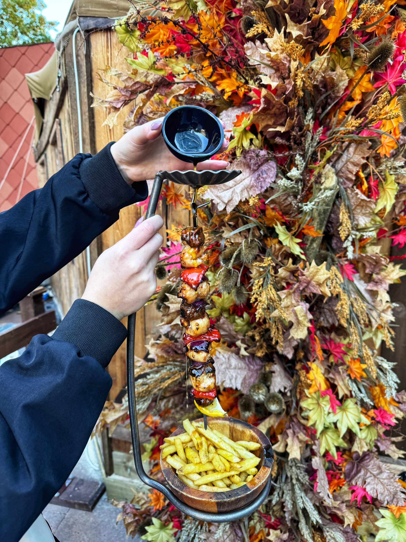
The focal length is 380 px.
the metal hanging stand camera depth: 51.3 centimetres
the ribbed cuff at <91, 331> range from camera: 49.8 centimetres
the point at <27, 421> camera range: 43.9 centimetres
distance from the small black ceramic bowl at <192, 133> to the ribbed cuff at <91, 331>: 29.0 centimetres
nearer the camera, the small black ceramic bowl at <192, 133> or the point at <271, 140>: the small black ceramic bowl at <192, 133>
